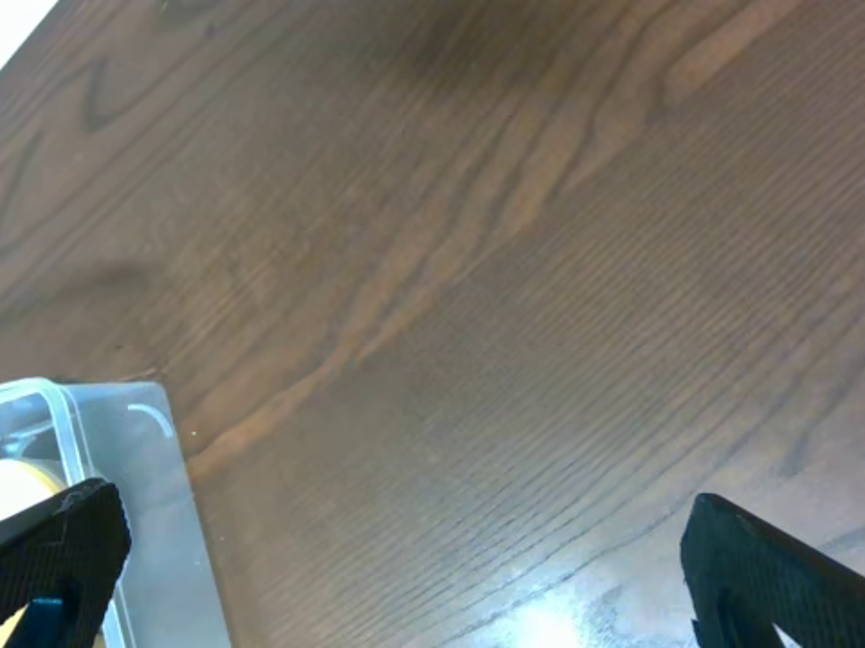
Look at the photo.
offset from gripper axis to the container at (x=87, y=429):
left: 16.3 centimetres, down: 10.7 centimetres
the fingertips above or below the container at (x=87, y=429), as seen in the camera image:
below
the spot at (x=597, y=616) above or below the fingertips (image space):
below
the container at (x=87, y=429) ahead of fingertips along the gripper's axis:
18.1 centimetres
